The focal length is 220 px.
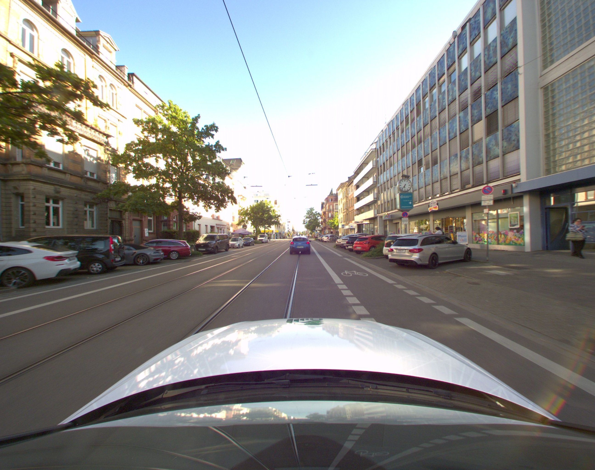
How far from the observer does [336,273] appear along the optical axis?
29.5 feet

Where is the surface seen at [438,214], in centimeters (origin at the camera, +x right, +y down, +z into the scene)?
(1311, -177, 2129)

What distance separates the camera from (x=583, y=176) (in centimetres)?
939

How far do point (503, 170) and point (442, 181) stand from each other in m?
6.07

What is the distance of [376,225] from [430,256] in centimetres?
3162

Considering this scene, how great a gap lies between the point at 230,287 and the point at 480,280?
25.1 ft

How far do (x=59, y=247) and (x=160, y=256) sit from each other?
206 inches

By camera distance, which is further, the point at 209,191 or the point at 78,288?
the point at 209,191

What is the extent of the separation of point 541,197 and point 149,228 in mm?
34086

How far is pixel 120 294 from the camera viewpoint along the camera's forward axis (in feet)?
20.5

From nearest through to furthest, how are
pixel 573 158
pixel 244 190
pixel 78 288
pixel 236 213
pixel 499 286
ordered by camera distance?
pixel 499 286 → pixel 78 288 → pixel 573 158 → pixel 236 213 → pixel 244 190

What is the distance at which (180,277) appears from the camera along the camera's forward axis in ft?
28.7

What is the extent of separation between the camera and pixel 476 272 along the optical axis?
7.98 metres

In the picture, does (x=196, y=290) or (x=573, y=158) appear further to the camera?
(x=573, y=158)

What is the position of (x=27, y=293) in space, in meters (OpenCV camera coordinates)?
(-8.44, 1.81, 6.86)

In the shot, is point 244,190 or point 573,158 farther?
point 244,190

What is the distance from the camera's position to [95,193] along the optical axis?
1716 cm

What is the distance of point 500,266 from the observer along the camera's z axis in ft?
29.1

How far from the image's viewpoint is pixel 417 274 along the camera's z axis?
8264 mm

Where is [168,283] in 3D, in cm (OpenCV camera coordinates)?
(-451, 167, 755)

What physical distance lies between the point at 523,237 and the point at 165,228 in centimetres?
3253

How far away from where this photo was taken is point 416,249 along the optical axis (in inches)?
364

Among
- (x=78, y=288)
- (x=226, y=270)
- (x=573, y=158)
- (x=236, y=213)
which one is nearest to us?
(x=78, y=288)
